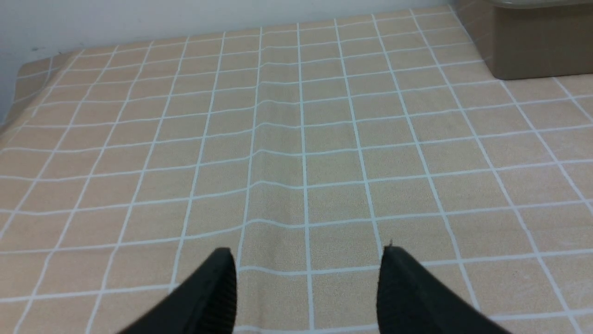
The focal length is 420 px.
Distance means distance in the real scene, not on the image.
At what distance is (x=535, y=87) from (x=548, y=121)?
5.2 centimetres

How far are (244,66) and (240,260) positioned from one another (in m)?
0.267

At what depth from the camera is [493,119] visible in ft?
1.202

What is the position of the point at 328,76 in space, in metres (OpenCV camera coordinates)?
(0.032, -0.102, 0.443)

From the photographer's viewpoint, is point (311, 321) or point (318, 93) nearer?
point (311, 321)

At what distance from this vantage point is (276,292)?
26.0 centimetres

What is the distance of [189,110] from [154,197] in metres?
0.120

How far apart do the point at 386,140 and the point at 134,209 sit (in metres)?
0.214

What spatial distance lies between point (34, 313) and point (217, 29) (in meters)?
0.417

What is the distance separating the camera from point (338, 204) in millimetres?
310

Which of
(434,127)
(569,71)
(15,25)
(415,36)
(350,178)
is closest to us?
(350,178)

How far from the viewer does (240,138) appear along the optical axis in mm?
379

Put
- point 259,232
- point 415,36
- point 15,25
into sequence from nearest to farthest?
point 259,232
point 415,36
point 15,25

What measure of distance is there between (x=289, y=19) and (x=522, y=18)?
292 mm

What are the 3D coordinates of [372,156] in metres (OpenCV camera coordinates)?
(0.061, -0.013, 0.345)

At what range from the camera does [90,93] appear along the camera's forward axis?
1.534ft

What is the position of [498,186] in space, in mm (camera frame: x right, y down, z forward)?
(148, 10, 310)

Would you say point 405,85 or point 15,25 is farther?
point 15,25

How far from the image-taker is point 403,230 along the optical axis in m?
0.288

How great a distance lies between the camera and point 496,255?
0.268m

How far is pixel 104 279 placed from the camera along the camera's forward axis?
0.919ft

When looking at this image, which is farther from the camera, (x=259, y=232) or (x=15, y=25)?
(x=15, y=25)

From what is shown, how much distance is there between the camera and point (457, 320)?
3.09 inches
